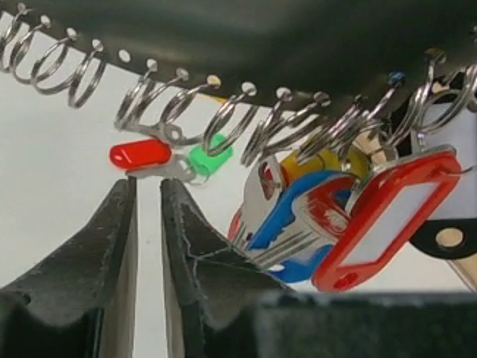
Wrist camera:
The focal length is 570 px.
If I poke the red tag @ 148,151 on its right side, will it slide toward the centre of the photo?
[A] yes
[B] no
[B]
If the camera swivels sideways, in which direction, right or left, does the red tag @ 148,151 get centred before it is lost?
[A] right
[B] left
[B]
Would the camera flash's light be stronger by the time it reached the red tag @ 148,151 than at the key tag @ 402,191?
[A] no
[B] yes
[A]
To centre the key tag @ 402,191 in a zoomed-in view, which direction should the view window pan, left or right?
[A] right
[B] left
[A]
